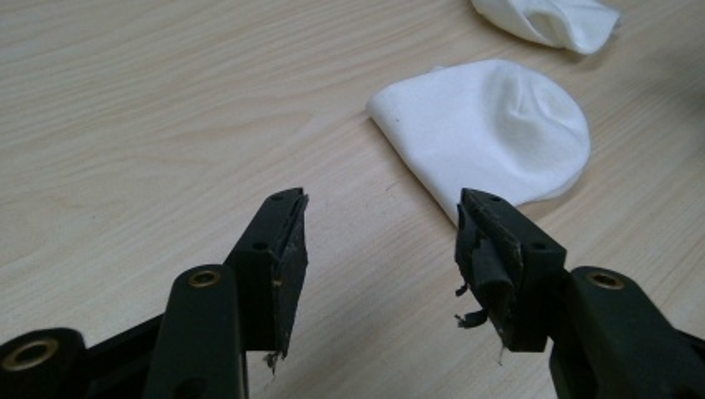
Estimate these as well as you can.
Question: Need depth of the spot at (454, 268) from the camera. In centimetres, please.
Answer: 14.9 cm

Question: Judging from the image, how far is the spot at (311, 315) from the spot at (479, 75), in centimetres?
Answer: 14.3 cm

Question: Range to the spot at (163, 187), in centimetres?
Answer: 15.8 cm

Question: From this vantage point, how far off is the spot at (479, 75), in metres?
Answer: 0.185 m

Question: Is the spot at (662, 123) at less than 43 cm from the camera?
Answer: yep

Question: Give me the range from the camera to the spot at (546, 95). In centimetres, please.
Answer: 18.0 cm

